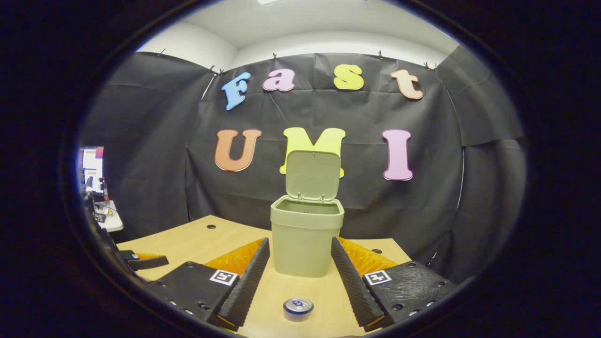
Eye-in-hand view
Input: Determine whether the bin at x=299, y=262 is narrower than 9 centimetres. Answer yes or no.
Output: No
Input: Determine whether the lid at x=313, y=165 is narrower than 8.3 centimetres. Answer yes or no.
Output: No
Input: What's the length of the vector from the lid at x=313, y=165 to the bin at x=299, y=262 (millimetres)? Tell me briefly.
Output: A string stretched from the lid at x=313, y=165 to the bin at x=299, y=262 would measure 368 millimetres.
